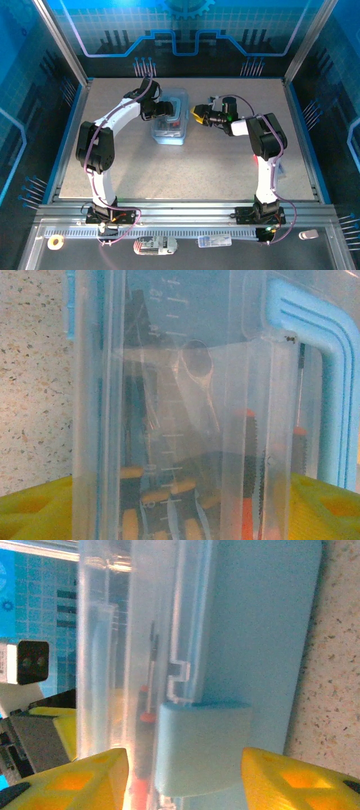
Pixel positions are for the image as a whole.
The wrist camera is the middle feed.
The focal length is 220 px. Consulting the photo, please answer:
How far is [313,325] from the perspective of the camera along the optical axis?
83mm

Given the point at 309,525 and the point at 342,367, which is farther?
the point at 342,367

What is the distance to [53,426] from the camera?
162mm

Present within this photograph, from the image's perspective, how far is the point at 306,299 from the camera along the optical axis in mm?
79

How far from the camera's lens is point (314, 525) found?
0.210ft

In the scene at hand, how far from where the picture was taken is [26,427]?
157mm

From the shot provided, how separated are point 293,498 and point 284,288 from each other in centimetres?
7.3

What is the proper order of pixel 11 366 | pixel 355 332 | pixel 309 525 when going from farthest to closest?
pixel 11 366 → pixel 355 332 → pixel 309 525

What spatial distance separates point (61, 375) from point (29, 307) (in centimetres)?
5.1

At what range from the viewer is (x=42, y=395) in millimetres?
159

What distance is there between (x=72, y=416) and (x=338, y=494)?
16.5 centimetres

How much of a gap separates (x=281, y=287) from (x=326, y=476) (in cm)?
7.7

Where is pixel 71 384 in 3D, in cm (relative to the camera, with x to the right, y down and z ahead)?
(-8.2, -1.5, 16.5)

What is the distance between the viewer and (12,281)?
0.150 metres

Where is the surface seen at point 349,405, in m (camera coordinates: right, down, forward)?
(0.072, 0.000, 0.092)

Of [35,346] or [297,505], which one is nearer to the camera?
[297,505]

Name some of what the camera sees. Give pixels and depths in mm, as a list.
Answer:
- blue handle [332, 382]: 89 mm

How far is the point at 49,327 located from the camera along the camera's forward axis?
158mm
